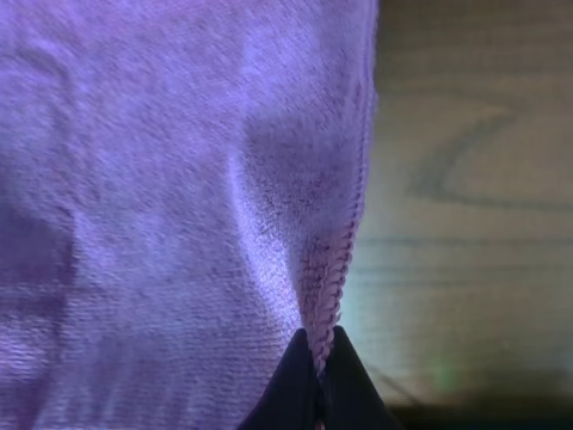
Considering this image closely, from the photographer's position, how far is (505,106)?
0.178 metres

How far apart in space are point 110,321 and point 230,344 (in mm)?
70

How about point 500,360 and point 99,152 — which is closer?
point 99,152

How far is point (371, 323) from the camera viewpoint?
234 mm

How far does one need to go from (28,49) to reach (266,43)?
11.5cm

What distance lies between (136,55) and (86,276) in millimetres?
121

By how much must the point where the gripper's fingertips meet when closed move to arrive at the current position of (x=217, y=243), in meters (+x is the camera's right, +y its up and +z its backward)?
(-0.043, 0.020, -0.114)

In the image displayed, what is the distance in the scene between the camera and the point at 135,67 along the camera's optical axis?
19.0 centimetres

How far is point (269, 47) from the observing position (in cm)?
18.0

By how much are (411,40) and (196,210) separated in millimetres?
134

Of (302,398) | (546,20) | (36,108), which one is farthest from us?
(36,108)

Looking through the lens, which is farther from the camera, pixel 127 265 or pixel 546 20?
pixel 127 265

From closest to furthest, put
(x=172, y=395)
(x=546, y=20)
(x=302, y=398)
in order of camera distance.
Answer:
(x=302, y=398) < (x=546, y=20) < (x=172, y=395)

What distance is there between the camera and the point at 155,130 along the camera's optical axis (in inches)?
7.81

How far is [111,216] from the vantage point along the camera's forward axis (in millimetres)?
212

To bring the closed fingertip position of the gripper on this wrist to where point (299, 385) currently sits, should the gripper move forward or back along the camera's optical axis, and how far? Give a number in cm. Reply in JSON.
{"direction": "back", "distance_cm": 2.7}

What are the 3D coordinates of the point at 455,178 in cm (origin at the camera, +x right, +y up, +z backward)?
(8.8, 1.9, -19.4)

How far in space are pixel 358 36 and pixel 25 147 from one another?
17.6 centimetres

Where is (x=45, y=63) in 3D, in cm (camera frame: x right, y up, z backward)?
(-11.6, 7.3, -19.4)

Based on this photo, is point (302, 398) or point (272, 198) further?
point (272, 198)

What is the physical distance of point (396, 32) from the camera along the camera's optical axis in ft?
0.567

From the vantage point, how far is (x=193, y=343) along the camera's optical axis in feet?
0.719

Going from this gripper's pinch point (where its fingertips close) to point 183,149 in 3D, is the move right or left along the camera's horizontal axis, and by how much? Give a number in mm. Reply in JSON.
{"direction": "left", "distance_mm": 58}

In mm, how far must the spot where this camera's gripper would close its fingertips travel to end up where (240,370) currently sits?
134

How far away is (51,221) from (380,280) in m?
0.183

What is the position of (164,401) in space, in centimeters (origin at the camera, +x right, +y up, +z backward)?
(-6.9, -10.6, -22.4)

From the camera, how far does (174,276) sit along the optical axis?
0.708 feet
